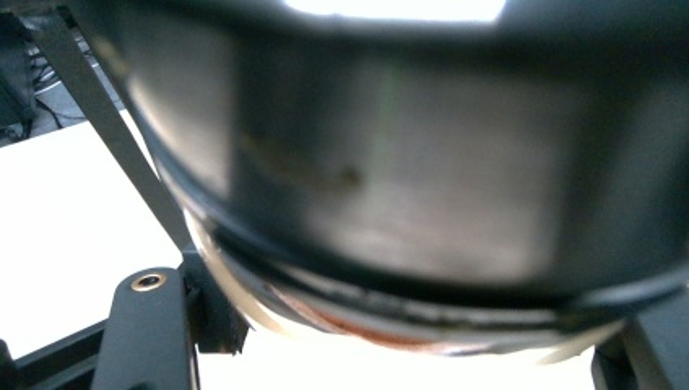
> how far apart the spot at pixel x=72, y=174 and the spot at pixel x=95, y=98
Answer in cm. No need to be exact.
23 cm
> Estimate the camera's range to the spot at pixel x=95, y=98. Answer in cm. No need to be exact.
16 cm
> please estimate depth for the spot at pixel x=130, y=155
Answer in cm. No need to be exact.
19 cm
> If you measured straight from the spot at pixel x=28, y=259 to the spot at pixel x=130, y=155 with a ruler, what would you get in cm? No need to be exact.
18 cm
> How far away does the spot at pixel x=56, y=228 sit from the point where this was shot in cm? No need to be exact.
30 cm
